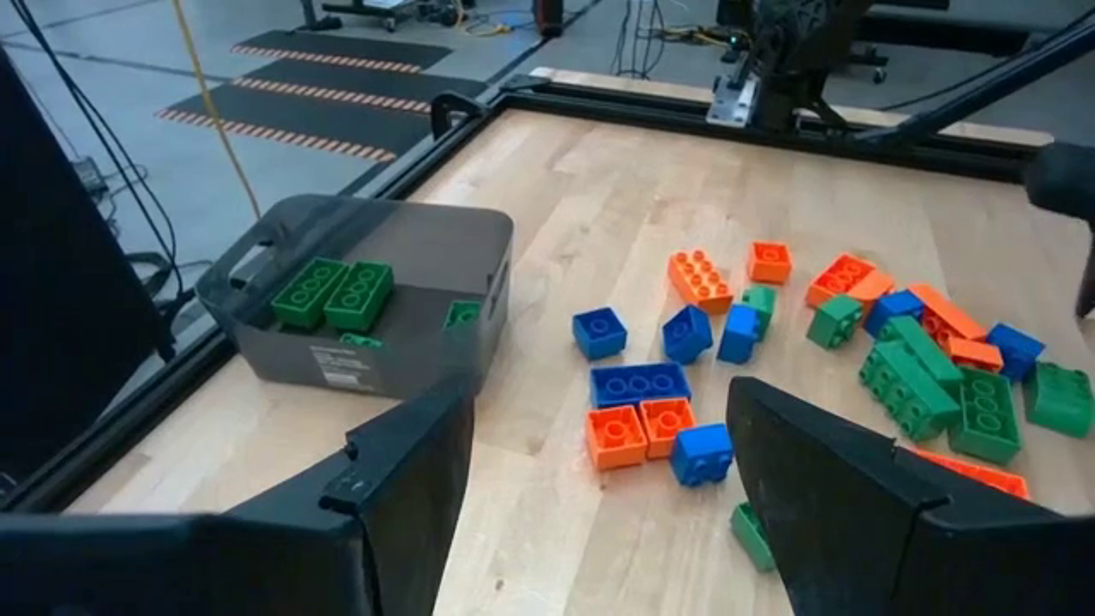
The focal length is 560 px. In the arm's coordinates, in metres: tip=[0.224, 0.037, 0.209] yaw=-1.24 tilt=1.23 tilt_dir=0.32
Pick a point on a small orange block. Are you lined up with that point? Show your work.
Small orange block: pixel (668, 413)
Where the gripper would land if it went straight down: below the picture
Gap right in the picture ≈ 0.066 m
Gap up in the picture ≈ 0.162 m
Picture right, in the arm's axes = (cos(yaw), sin(yaw)) = (cos(-1.24), sin(-1.24)) = (0.325, -0.946)
Picture up, in the arm's axes = (-sin(yaw), cos(yaw)) = (0.946, 0.325)
Move = gap right × picture right + gap up × picture up = 0.066 × (0.325, -0.946) + 0.162 × (0.946, 0.325) = (0.175, -0.010) m
Goal = tip + move = (0.224, 0.037) + (0.175, -0.010) = (0.399, 0.027) m
Distance to move = √(0.175² + (-0.010)²) = 0.175 m
Lined up (within 0.02 m)? 0.175 ≥ 0.02, so no
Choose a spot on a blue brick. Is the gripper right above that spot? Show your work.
Blue brick: pixel (702, 456)
Where the gripper would land if it went straight down: below the picture
Gap right in the picture ≈ 0.080 m
Gap up in the picture ≈ 0.126 m
Picture right, in the arm's axes = (cos(yaw), sin(yaw)) = (cos(-1.24), sin(-1.24)) = (0.325, -0.946)
Picture up, in the arm's axes = (-sin(yaw), cos(yaw)) = (0.946, 0.325)
Move = gap right × picture right + gap up × picture up = 0.080 × (0.325, -0.946) + 0.126 × (0.946, 0.325) = (0.145, -0.035) m
Goal = tip + move = (0.224, 0.037) + (0.145, -0.035) = (0.369, 0.002) m
Distance to move = √(0.145² + (-0.035)²) = 0.149 m
Lined up (within 0.02 m)? 0.149 ≥ 0.02, so no
